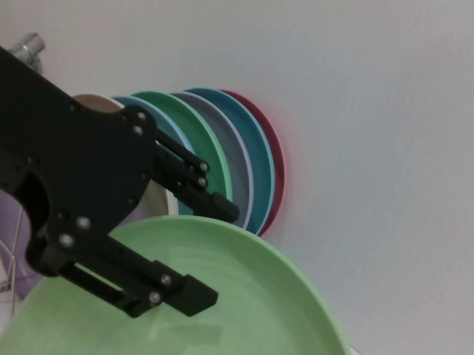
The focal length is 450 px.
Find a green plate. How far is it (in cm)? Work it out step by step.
Pixel: (204, 142)
Edge pixels: (156, 92), (231, 186)
Span in pixels = √((231 - 156)² + (186 - 92)²) = 120 px
Physical span ≈ 11.6 cm
Depth = focal length · physical span / span in pixels = 450 · 11.6 / 120 = 43.5 cm
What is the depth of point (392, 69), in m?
0.415
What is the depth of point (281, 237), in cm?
51.6
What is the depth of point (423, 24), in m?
0.397
